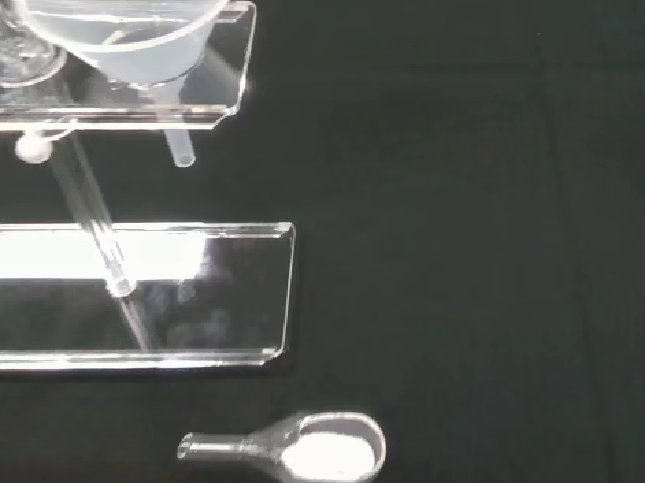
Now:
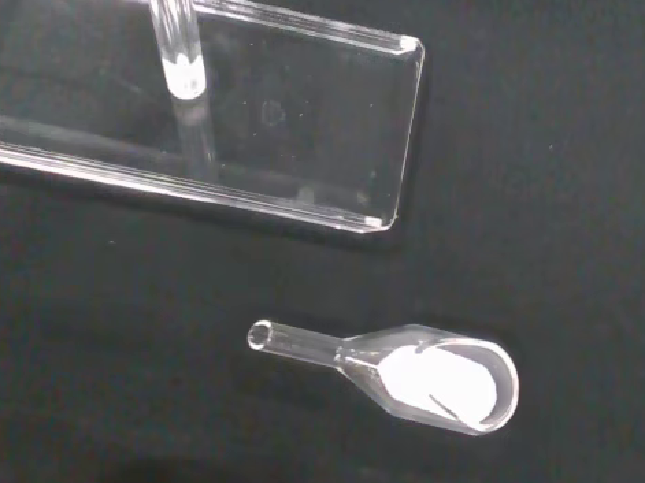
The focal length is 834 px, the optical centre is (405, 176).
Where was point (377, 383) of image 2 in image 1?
[273, 463]
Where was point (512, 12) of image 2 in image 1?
[359, 192]
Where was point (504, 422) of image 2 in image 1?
[376, 474]
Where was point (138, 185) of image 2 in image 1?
[90, 364]
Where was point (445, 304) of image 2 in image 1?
[330, 401]
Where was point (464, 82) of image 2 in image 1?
[329, 245]
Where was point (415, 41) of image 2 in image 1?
[288, 224]
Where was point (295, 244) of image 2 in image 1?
[210, 381]
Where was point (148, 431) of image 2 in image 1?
out of view
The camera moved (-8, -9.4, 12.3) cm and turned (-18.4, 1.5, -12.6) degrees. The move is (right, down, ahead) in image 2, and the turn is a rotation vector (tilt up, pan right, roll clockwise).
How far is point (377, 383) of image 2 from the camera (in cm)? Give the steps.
Match in image 1: (273, 463)
Lens distortion: small
Without the rotation = (273, 463) rotated by (18.4, -1.5, 12.6) degrees = (229, 151)
Disparity in y = 151 - 383 = -232 px
Pixels from centre = 151 - 176 = -25 px
Depth = (focal length * move down - pixels from centre * move ahead) / disparity = (834 * (-9.4) - (-25) * 12.3) / (-232) = (-7839.6 - (-307.5)) / (-232) = -7532.1 / (-232) = 32.5 cm
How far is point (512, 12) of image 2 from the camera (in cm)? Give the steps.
Match in image 1: (359, 192)
Lens distortion: small
Without the rotation = (359, 192) rotated by (18.4, -1.5, 12.6) degrees = (362, -96)
Disparity in x = 362 - 512 = -150 px
Pixels from centre = 362 - 405 = -43 px
Depth = (focal length * move right - pixels from centre * move ahead) / disparity = (834 * (-8) - (-43) * 12.3) / (-150) = (-6672 - (-528.9)) / (-150) = -6143.1 / (-150) = 41.0 cm
